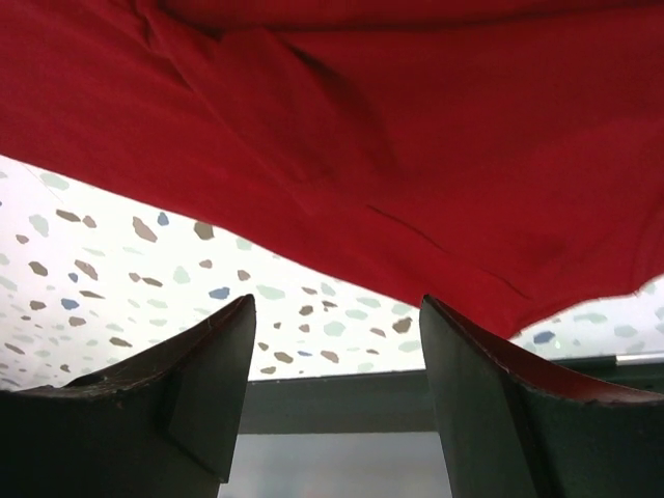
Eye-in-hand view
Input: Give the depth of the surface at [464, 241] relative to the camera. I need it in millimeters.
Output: 214 millimeters
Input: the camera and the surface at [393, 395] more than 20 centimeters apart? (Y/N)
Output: Y
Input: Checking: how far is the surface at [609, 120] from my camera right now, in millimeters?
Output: 160 millimeters
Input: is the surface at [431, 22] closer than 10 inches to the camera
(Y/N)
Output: Y
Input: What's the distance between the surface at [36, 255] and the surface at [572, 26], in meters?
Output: 0.328 meters
